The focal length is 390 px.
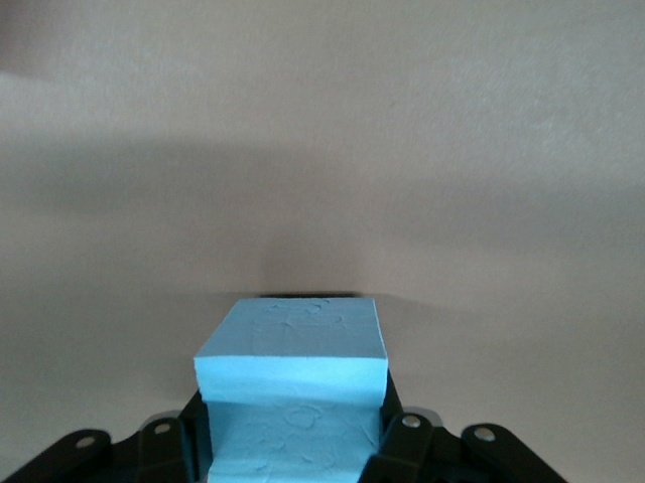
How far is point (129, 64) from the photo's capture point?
16.3 cm

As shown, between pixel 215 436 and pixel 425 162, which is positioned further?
pixel 425 162

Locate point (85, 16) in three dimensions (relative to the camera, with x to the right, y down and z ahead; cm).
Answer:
(-9.9, -9.3, 15.9)

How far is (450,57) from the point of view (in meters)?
0.160

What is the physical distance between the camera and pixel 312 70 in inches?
6.37

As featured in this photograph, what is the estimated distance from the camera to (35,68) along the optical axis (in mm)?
164

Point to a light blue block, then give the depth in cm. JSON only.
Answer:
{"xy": [291, 398], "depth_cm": 12.1}

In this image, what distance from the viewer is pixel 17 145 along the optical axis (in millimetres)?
172

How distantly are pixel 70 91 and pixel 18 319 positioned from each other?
0.378 feet

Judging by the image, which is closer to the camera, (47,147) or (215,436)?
(215,436)

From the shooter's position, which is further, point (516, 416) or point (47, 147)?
point (516, 416)

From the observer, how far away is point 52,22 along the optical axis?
0.160 m

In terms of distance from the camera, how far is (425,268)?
18.3 cm

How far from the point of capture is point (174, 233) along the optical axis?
0.179 m

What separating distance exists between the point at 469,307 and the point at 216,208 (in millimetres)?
128

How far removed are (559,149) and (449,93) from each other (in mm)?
54

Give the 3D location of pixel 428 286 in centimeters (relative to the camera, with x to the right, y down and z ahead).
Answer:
(4.9, 2.1, 18.5)

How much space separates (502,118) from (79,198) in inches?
7.54
